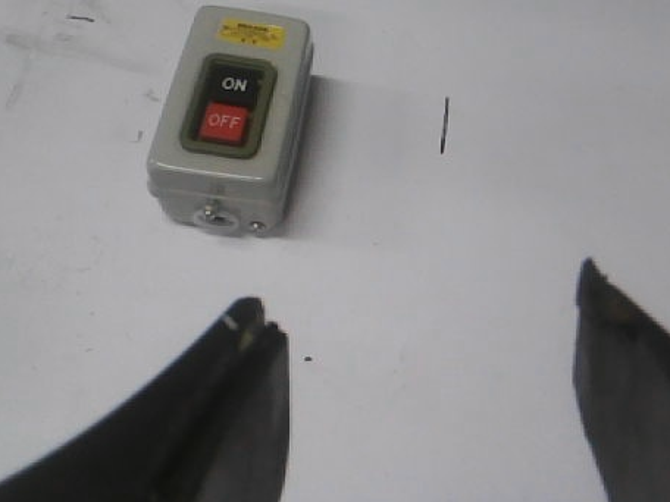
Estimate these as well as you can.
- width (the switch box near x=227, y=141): 0.059 metres.
